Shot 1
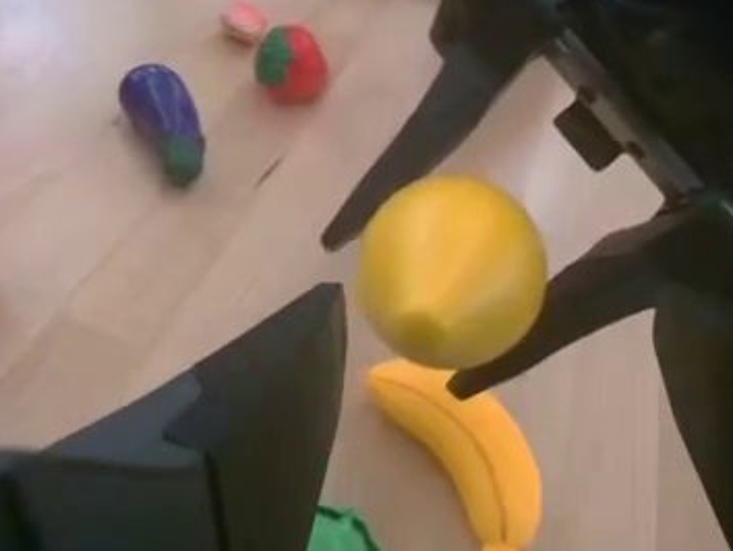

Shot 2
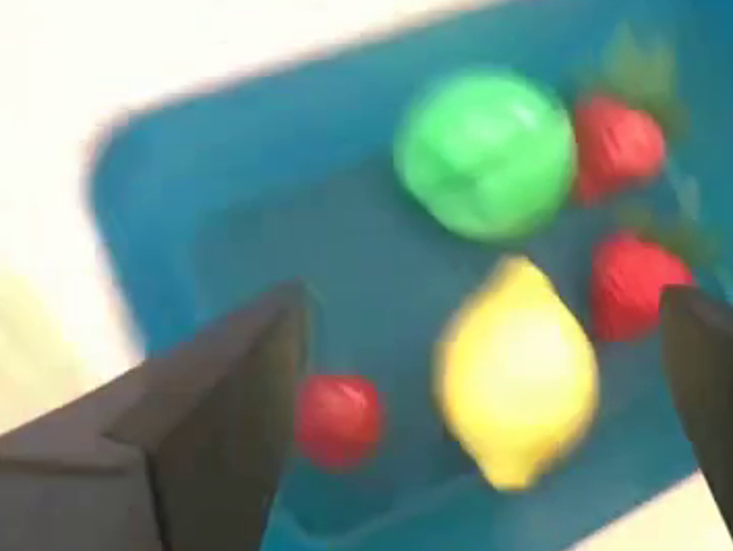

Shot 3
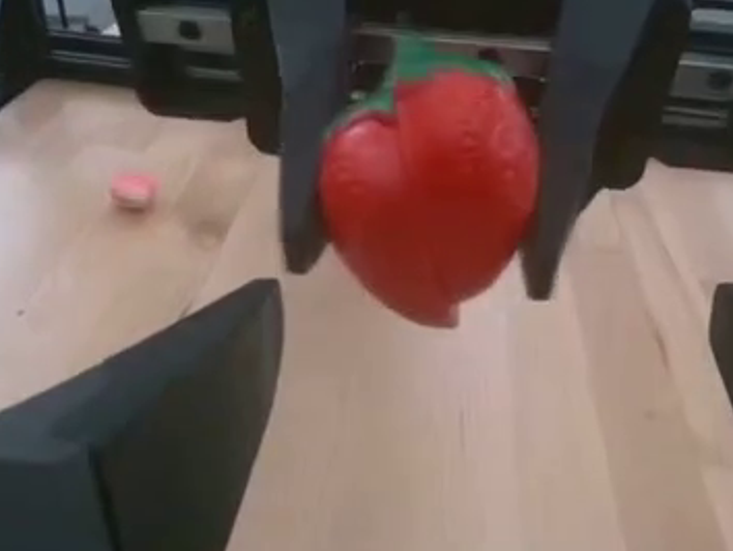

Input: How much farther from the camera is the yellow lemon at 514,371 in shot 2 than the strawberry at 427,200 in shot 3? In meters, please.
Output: 0.055 m
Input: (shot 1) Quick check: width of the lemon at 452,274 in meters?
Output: 0.040 m
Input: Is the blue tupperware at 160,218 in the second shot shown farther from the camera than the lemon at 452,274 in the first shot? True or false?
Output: true
